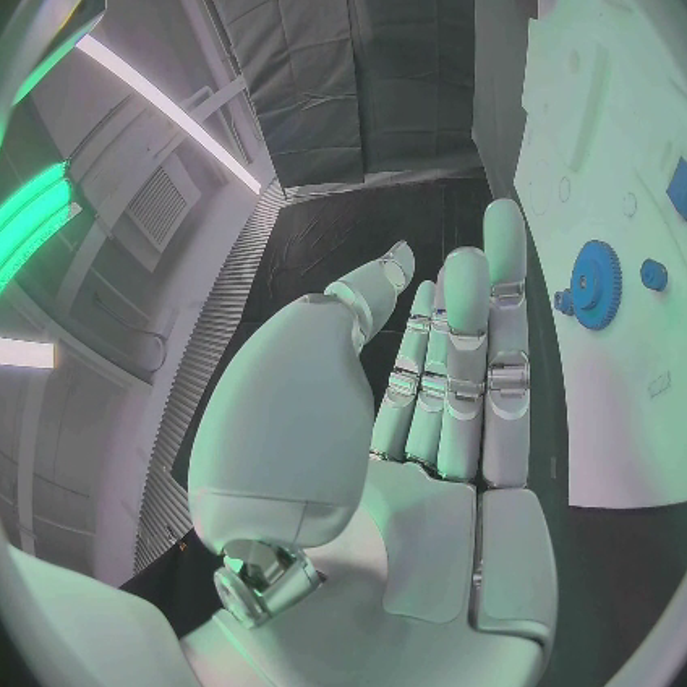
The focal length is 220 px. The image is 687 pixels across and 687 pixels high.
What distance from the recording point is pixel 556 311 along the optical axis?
170 mm

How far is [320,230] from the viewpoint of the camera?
42.92 inches

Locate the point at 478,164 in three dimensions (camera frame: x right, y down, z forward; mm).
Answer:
(661, -712, 822)

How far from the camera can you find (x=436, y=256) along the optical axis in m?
0.772

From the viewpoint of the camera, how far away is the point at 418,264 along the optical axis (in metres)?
0.786

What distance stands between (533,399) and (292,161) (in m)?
1.394

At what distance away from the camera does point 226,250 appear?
1.407 meters

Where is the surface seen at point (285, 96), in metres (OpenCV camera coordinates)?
(-0.308, -0.974, 0.814)

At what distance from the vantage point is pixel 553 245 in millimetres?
166

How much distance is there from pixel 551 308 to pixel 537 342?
0.063 meters

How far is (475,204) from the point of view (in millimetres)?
792

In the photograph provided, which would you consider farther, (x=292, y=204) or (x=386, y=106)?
(x=292, y=204)

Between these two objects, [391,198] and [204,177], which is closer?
[391,198]

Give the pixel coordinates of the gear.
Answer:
[593,281]

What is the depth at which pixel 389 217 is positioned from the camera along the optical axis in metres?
0.946

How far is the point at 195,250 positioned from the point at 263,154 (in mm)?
1206

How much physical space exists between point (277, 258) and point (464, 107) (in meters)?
1.103

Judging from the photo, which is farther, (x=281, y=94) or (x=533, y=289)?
(x=281, y=94)
